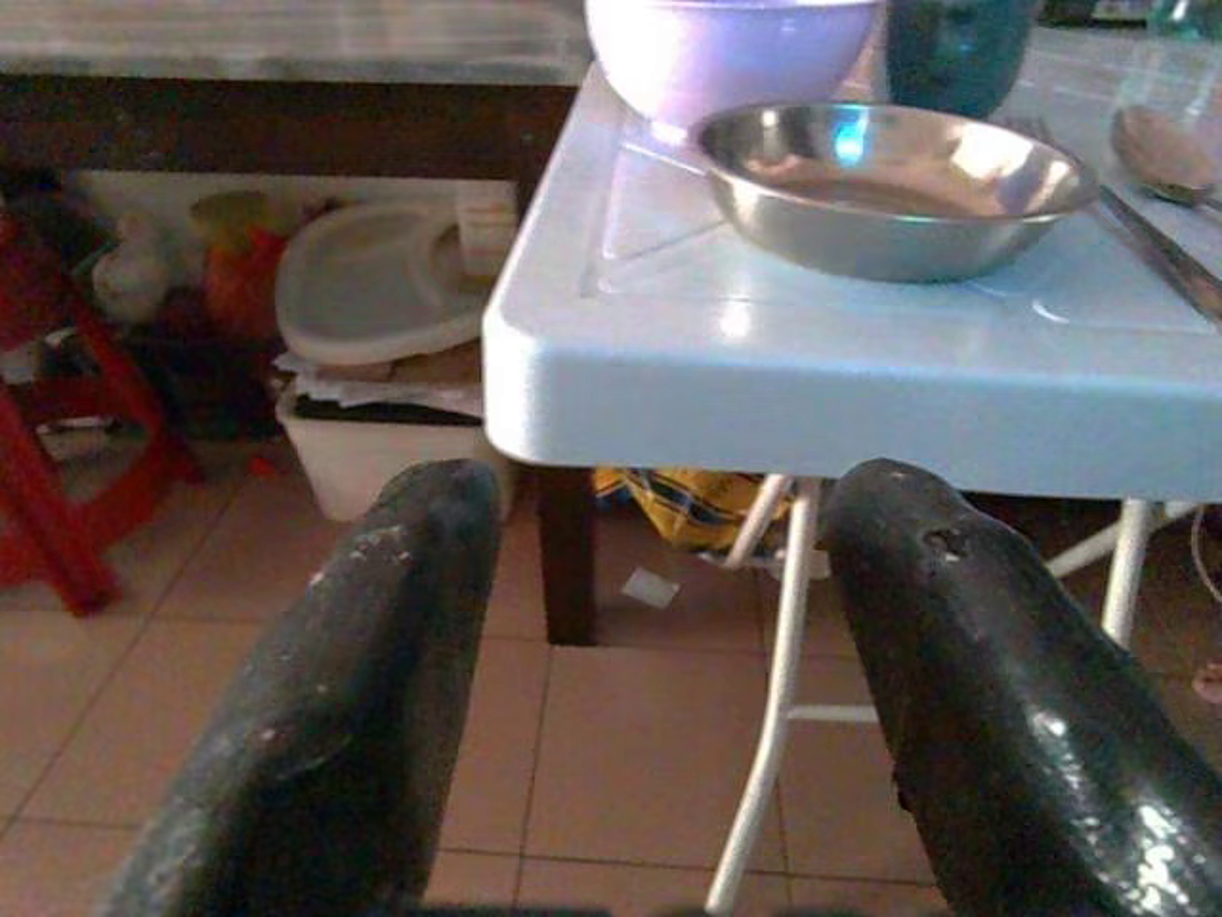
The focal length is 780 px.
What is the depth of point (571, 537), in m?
0.88
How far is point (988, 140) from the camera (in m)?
0.31
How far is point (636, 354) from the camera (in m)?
0.21
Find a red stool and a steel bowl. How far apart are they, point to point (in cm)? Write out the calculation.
Red stool: pixel (58, 535), depth ~ 96.8 cm
Steel bowl: pixel (875, 191), depth ~ 31.1 cm
Difference across the image ~ 82.4 cm
Depth difference = 96.8 - 31.1 = 65.7 cm
Total distance = sqrt(difference across the image**2 + depth difference**2) = sqrt(82.4**2 + 65.7**2) = 105.4 cm
